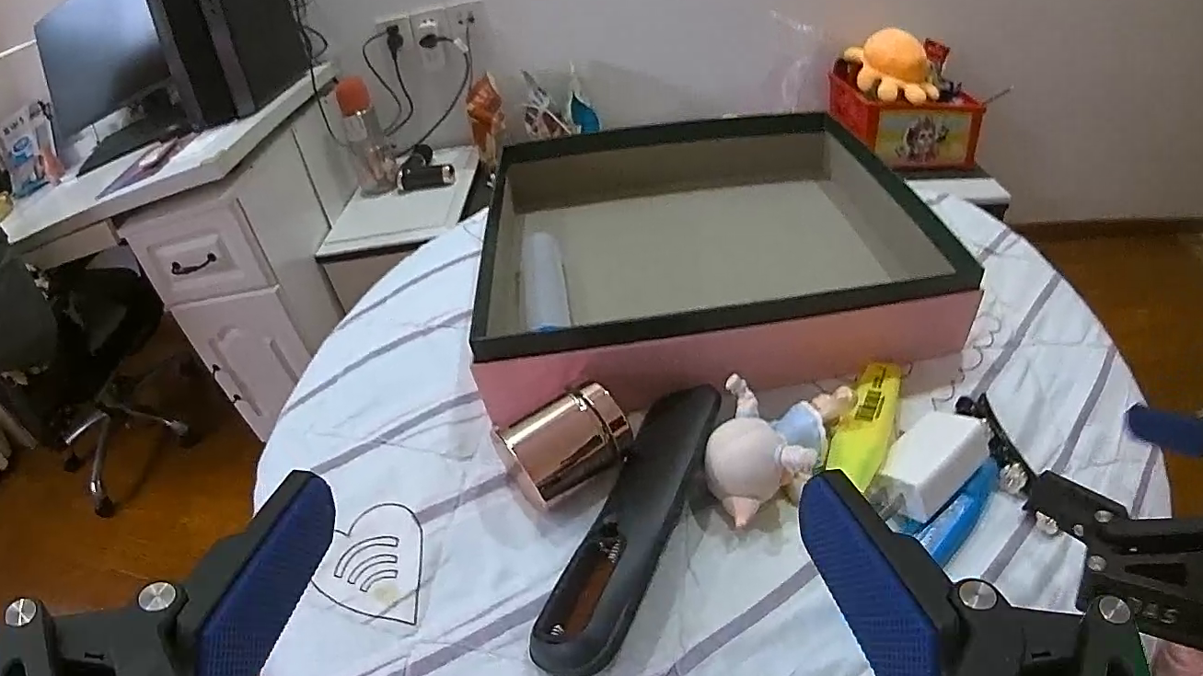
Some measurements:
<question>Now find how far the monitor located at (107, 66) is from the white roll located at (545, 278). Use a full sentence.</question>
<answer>The 3D distance between the white roll and the monitor comes to 54.2 inches.</answer>
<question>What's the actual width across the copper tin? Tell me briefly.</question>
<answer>The width of the copper tin is 1.5 inches.</answer>
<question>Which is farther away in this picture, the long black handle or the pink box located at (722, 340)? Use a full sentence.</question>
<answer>Out of the long black handle and the pink box located at (722, 340), the one further from the camera is the pink box.</answer>
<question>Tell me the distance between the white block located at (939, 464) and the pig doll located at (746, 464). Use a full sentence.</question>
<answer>Between the white block and the pig doll, the distance is 3.4 inches.</answer>
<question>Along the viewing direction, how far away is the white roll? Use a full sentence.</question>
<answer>The picture puts the white roll at a depth of 13.8 inches.</answer>
